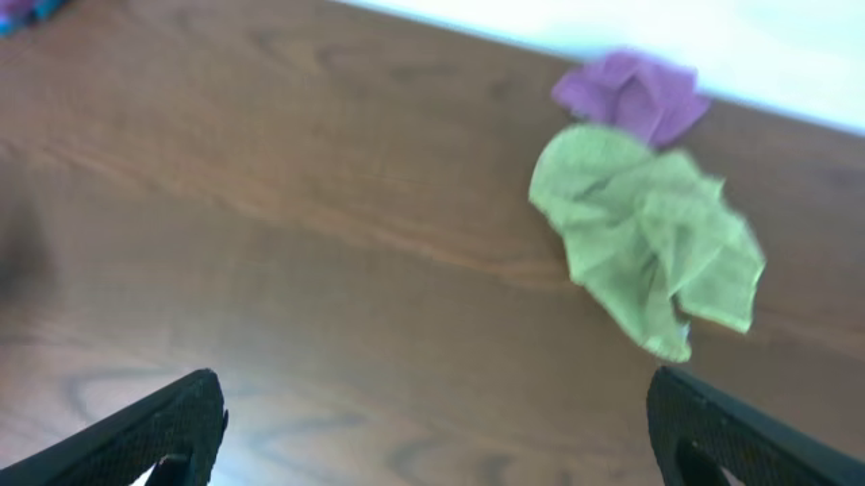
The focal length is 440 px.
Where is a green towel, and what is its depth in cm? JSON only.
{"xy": [662, 249], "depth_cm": 45.9}
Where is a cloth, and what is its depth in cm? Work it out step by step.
Pixel: (629, 92)
Endpoints: (576, 69), (699, 118)
Span in pixels = √((699 - 576)² + (118 - 69)²) = 132 px
True span ≈ 17.2 cm
Depth = focal length × true span / span in pixels = 440 × 17.2 / 132 = 57.3 cm
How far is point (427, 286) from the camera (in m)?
0.498
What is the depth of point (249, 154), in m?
0.534
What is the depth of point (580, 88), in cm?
59.4
